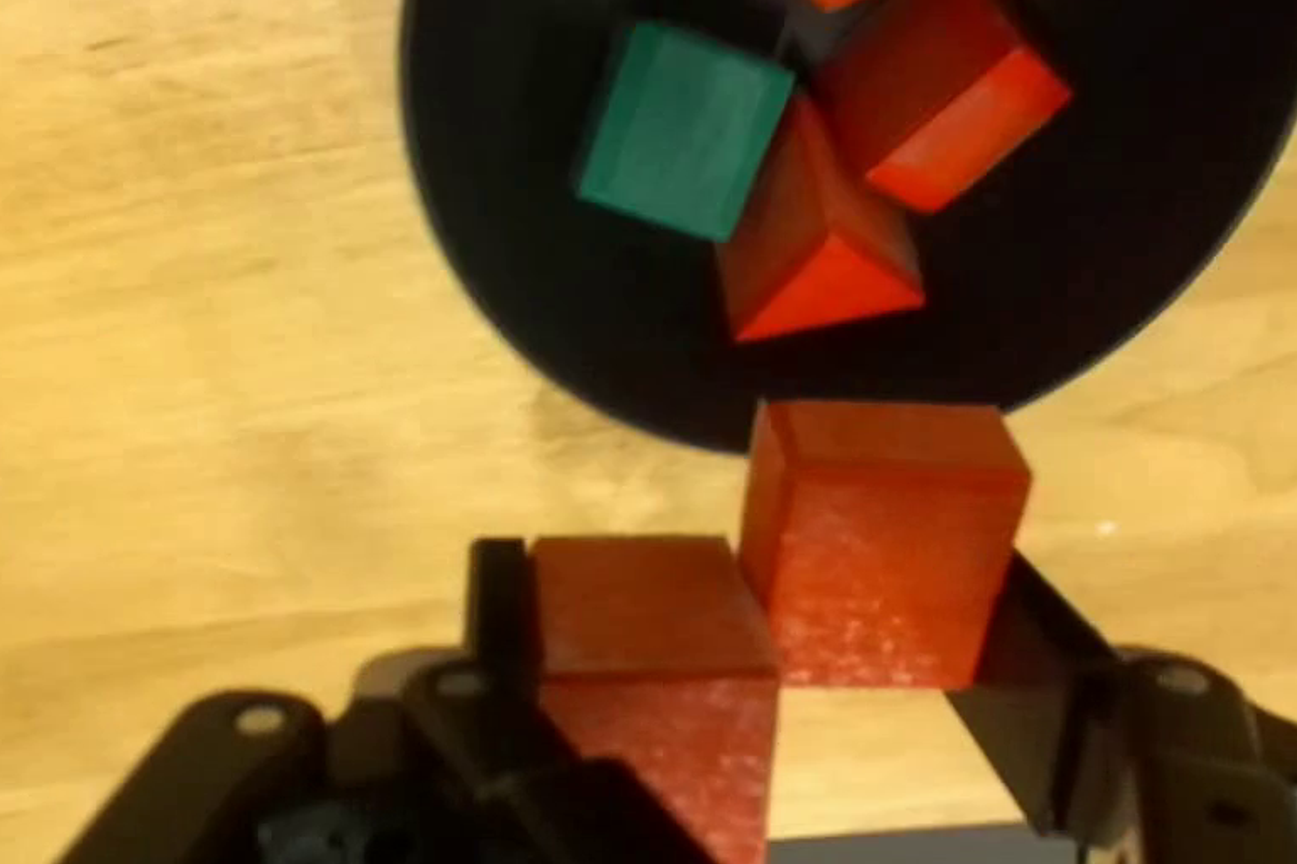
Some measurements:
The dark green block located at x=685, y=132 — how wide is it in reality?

approx. 3.8cm

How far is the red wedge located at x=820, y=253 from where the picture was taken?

approx. 26.7cm

